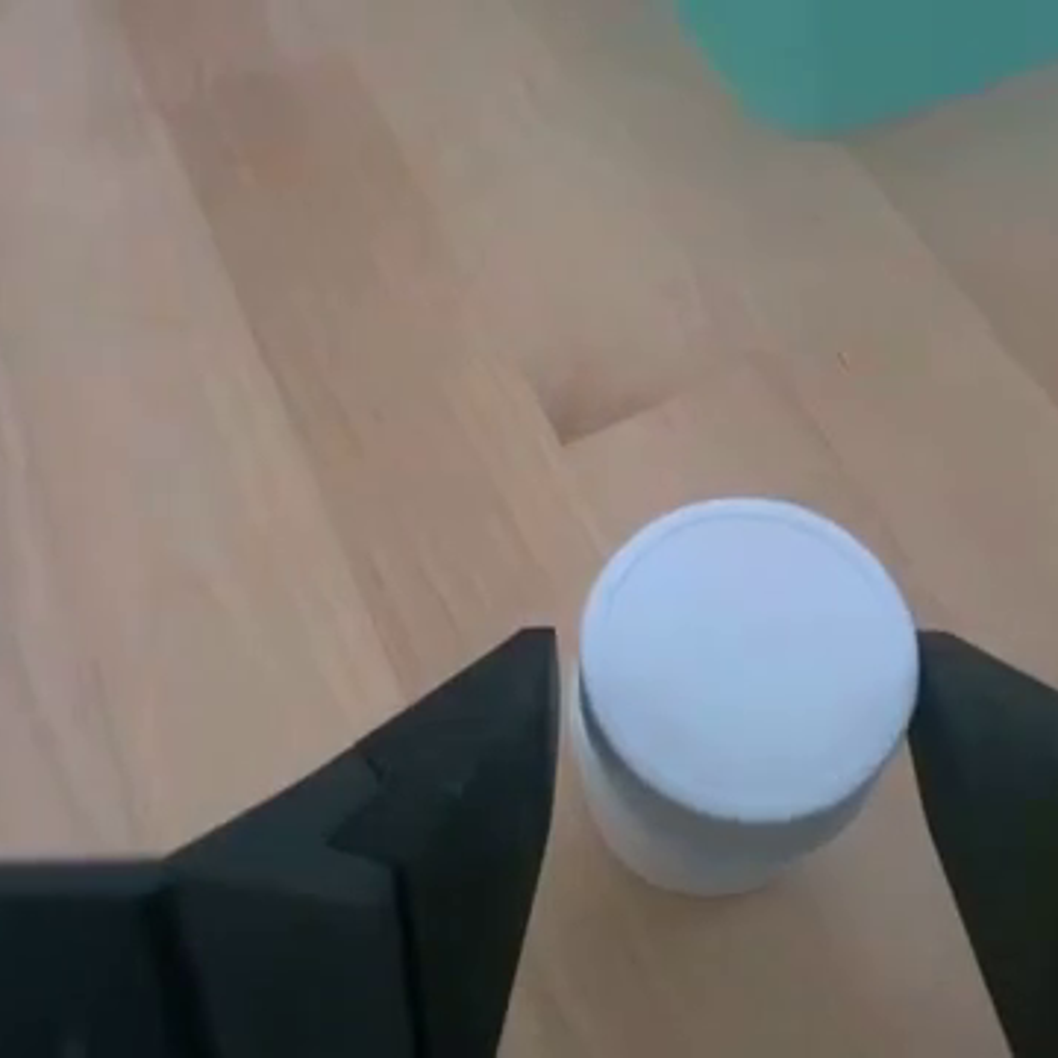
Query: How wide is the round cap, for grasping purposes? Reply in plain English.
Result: roughly 3.5 centimetres
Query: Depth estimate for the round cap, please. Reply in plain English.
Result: Around 10.2 centimetres.
